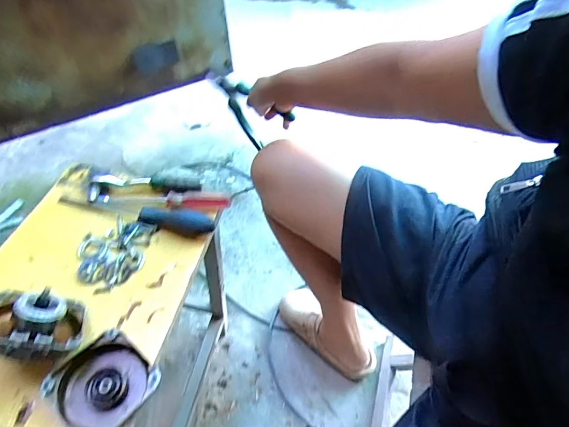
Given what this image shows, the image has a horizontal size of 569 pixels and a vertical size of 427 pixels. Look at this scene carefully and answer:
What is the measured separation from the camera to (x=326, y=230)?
0.571 m

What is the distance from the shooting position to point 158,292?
43.3 cm

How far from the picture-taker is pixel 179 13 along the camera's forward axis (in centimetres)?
100.1

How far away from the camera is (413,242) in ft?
1.587

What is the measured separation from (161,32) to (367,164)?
0.765m

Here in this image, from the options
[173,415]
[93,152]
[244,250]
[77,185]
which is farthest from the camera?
[93,152]

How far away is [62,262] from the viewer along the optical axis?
0.443m

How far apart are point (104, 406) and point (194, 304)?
414 millimetres

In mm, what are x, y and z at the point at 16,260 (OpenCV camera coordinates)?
(-318, 56, 441)

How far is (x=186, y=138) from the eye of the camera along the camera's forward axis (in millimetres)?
1338

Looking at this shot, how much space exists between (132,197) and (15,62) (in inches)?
27.14

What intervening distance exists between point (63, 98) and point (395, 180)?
36.95 inches

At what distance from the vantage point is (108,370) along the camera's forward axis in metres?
0.358

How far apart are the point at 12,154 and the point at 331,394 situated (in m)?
1.169

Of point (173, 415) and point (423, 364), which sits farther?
point (173, 415)

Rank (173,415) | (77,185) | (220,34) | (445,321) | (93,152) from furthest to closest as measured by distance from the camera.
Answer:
(93,152) > (220,34) > (173,415) > (77,185) > (445,321)

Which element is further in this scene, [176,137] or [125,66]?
[176,137]

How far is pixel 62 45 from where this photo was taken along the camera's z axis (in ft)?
3.046

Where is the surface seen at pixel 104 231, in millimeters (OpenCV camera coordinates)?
(-232, 24, 478)

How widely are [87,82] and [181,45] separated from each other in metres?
0.279

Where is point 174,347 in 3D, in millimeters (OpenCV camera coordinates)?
(-242, 296, 819)

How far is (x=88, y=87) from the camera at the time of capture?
1.035 metres
